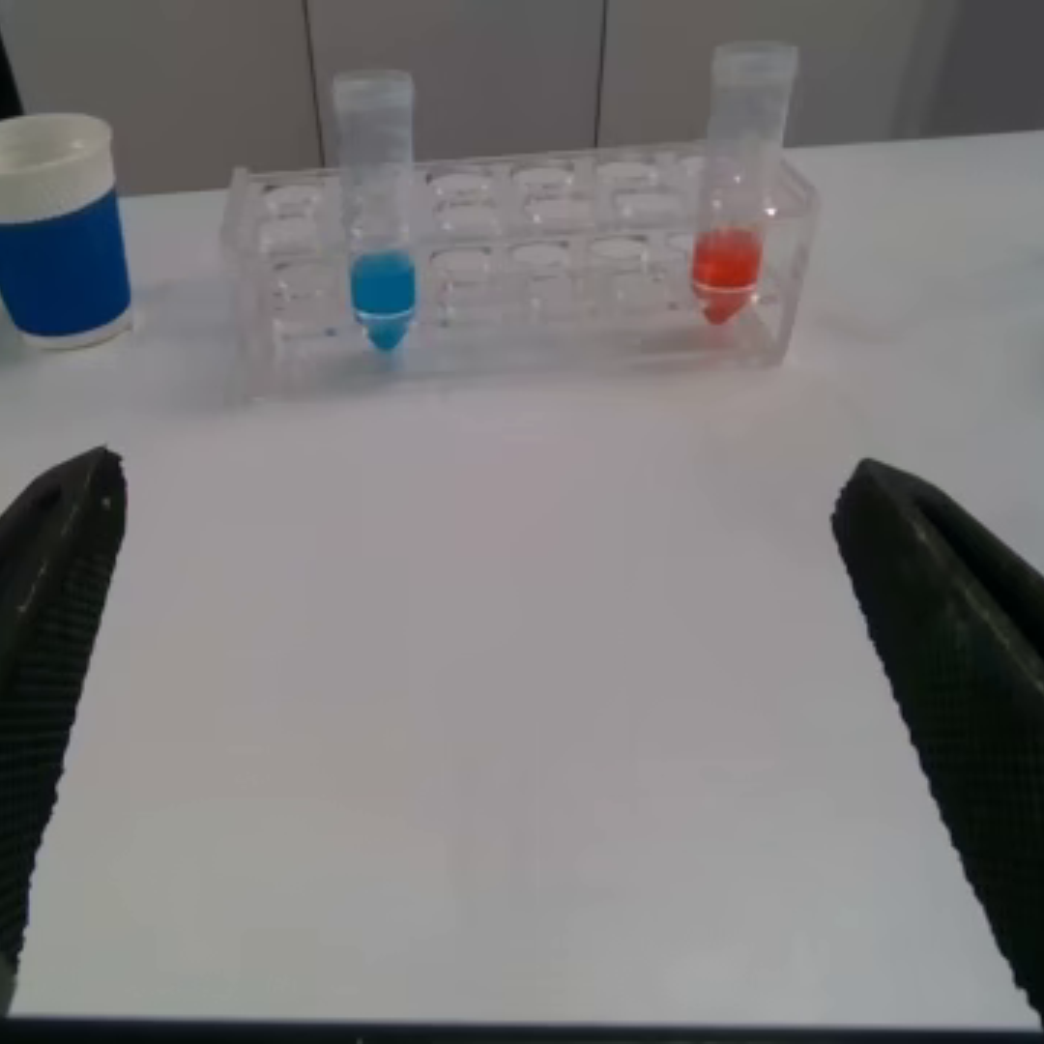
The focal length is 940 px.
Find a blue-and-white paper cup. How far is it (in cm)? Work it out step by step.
Position in the image: (24, 198)
Edges: (17, 117), (47, 347)
Apparent size = √((47 − 17)² + (347 − 117)²) = 232 px
Real size ≈ 10.9 cm
Distance = focal length × real size ÷ apparent size = 940 × 10.9 ÷ 232 = 44.2 cm
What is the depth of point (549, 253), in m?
0.385
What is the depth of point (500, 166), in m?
0.411
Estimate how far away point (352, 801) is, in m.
0.257
